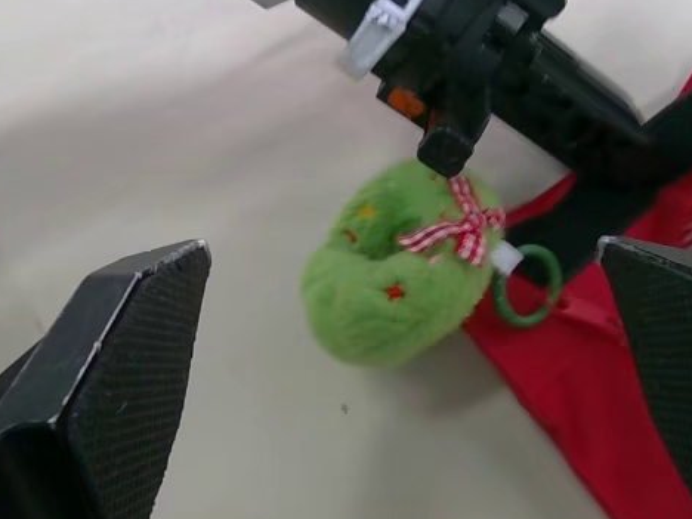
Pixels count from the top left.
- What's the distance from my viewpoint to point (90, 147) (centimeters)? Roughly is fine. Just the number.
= 23
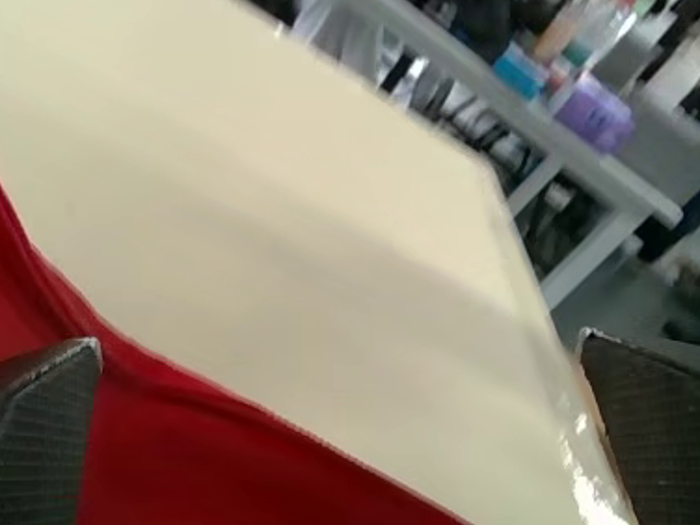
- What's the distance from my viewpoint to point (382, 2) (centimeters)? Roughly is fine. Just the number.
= 111
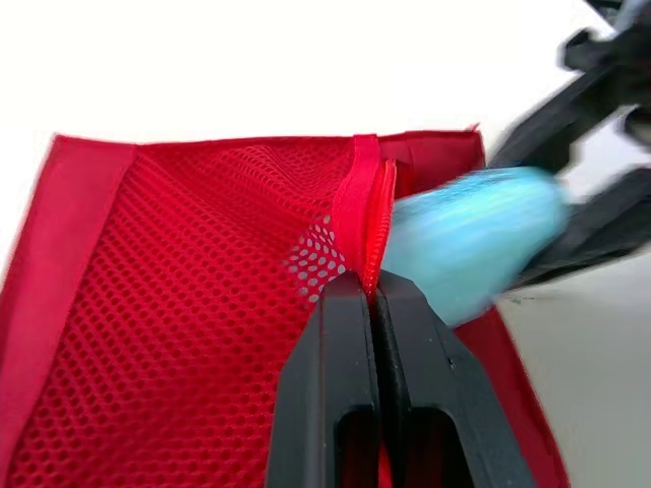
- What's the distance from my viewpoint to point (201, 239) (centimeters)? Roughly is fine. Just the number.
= 14
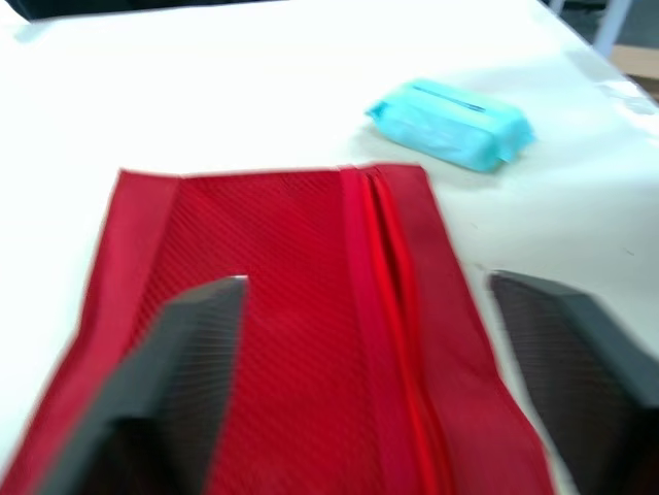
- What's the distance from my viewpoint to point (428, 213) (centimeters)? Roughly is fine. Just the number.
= 21
